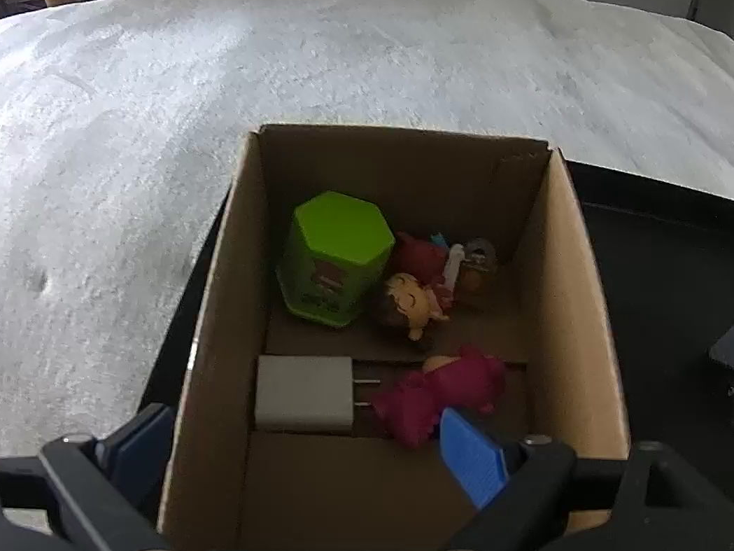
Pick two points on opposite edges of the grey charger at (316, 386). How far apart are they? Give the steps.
Actual span ≈ 3.6 cm
Endpoints: (315, 431), (318, 356)
Span in pixels = sqrt((318 - 315)^2 + (431 - 356)^2) = 75 px
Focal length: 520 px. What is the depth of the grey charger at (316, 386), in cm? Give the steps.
Distance = focal length * actual span / span in pixels = 520 * 3.6 / 75 = 25.0 cm
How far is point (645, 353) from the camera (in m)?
0.262
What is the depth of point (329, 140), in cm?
24.3
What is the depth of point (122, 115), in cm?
44.8
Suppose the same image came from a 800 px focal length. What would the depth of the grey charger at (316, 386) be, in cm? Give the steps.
Distance = focal length * actual span / span in pixels = 800 * 3.6 / 75 = 38.4 cm
